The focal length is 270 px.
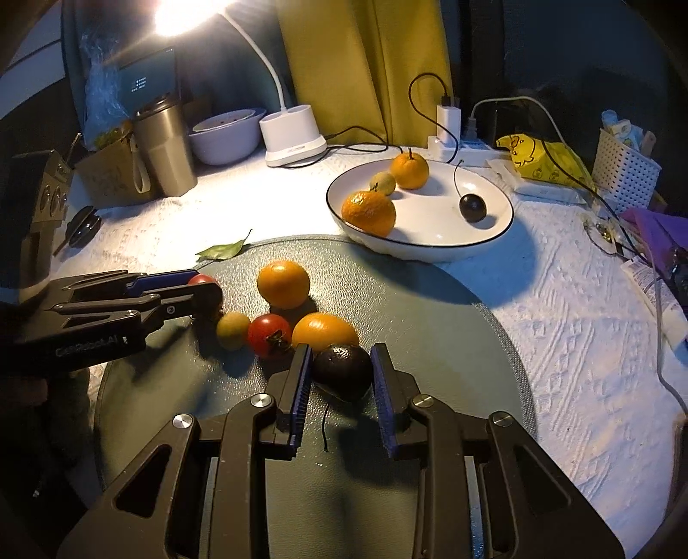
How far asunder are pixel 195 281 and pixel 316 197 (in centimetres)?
17.5

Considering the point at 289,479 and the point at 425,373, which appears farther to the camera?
the point at 425,373

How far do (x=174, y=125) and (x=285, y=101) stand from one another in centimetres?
19.0

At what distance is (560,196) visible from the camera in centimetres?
24.5

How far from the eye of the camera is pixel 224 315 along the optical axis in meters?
0.158

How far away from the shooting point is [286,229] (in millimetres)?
254

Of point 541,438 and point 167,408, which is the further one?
point 167,408

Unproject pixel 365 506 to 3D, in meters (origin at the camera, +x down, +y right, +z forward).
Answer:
(0.108, 0.012, 0.093)

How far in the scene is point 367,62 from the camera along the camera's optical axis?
0.291m

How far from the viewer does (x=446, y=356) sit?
0.475 ft

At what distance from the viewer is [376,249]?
19.4 centimetres

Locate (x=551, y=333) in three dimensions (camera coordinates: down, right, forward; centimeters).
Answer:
(3.7, 15.0, 14.2)

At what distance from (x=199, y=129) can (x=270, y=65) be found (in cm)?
17.5

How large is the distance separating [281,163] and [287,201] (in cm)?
11.9

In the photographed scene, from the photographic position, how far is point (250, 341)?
0.482ft

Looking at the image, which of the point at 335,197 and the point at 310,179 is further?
the point at 310,179

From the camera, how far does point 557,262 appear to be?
0.185 m

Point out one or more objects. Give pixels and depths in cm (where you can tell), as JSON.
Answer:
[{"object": "mat", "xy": [430, 344], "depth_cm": 15.2}, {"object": "metal tumbler", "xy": [166, 145], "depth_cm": 28.6}, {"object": "white plate", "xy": [495, 231]}, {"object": "bowl", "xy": [224, 135], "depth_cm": 34.5}, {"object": "small yellow-green fruit", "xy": [232, 330], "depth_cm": 15.0}, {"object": "dark cherry", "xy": [473, 207], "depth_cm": 21.0}]
